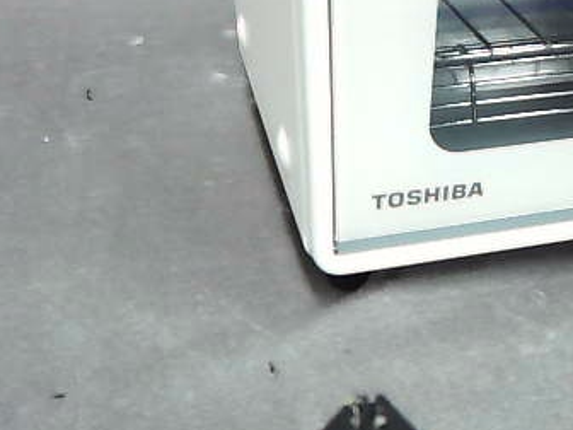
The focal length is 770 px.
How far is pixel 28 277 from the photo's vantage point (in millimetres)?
324

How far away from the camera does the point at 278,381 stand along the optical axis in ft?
0.874

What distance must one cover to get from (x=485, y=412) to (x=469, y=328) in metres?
0.041

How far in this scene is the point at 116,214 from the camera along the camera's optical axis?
359 mm

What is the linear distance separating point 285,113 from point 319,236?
0.051 m

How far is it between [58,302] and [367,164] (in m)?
0.137

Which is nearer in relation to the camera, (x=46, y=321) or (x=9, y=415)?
(x=9, y=415)

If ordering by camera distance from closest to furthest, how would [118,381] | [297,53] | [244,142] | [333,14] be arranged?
[333,14] → [297,53] → [118,381] → [244,142]

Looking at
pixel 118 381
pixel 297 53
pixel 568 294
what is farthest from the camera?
pixel 568 294

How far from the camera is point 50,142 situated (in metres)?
0.419

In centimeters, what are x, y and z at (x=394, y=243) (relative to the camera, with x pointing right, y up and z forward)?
(3.8, -1.0, 27.0)

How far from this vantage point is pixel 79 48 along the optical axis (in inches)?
20.68

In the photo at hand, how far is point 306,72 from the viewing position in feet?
0.777

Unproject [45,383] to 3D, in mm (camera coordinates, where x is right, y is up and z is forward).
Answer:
(-82, -58, 273)

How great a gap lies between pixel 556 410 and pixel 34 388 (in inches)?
6.94

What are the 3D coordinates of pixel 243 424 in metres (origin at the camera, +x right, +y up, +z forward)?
(-0.014, -0.068, 0.252)

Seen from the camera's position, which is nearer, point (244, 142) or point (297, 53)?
point (297, 53)

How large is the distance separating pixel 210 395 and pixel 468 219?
109 mm

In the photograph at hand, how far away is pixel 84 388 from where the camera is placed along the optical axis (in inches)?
10.63

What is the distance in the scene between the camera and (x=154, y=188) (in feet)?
1.234

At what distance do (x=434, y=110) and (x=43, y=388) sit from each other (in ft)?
0.532

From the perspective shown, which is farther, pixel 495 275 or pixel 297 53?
pixel 495 275

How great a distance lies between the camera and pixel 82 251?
0.337 m
